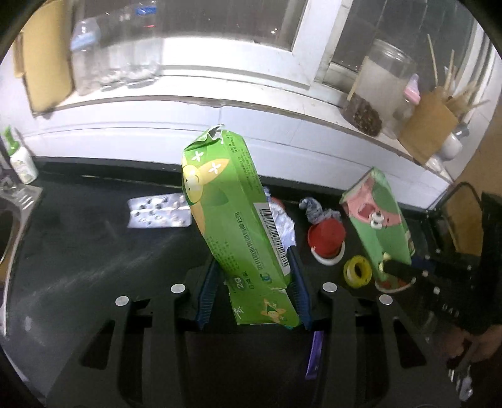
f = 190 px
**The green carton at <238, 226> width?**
Looks like 40 mm.

